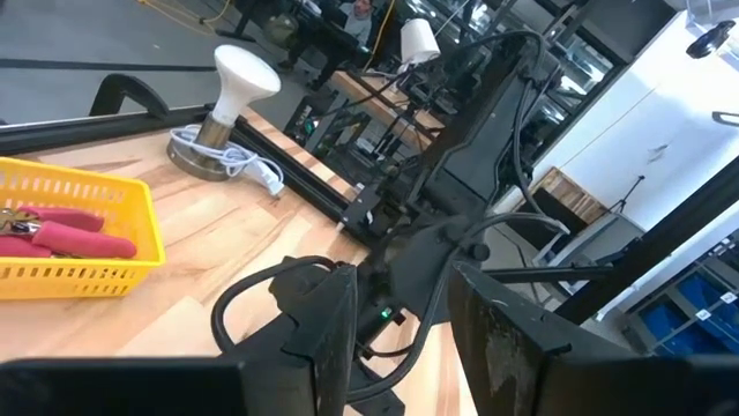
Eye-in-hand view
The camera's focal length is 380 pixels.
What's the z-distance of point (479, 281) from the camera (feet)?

0.3

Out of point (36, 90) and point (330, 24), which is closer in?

point (36, 90)

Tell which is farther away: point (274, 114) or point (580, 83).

point (580, 83)

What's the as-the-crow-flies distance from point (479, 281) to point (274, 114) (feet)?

10.7

